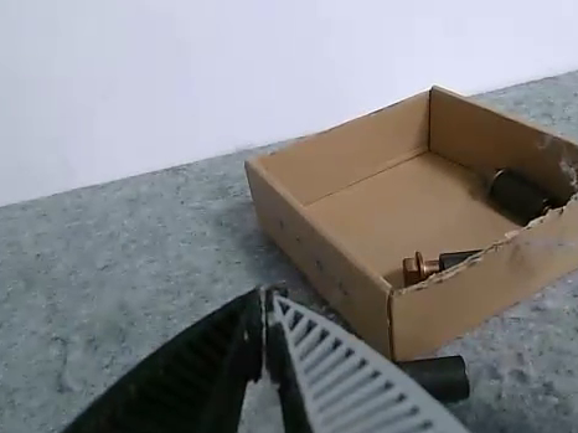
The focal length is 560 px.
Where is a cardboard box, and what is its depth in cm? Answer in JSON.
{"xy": [382, 187], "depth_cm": 38.5}
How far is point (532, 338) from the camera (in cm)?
26.2
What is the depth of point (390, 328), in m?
0.245
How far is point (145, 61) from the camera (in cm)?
42.4
